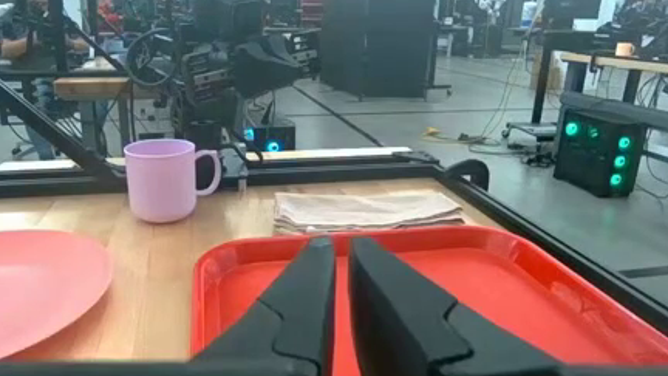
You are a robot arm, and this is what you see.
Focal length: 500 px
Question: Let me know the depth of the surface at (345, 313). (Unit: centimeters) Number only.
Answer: 43.8

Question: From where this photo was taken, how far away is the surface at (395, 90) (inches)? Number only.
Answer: 209.3

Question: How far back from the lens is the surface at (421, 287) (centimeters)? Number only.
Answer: 8.0

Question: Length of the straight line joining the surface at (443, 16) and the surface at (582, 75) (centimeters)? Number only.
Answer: 208.5

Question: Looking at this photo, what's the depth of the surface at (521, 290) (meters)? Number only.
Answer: 0.492

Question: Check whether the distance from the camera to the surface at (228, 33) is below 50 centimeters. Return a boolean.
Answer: false

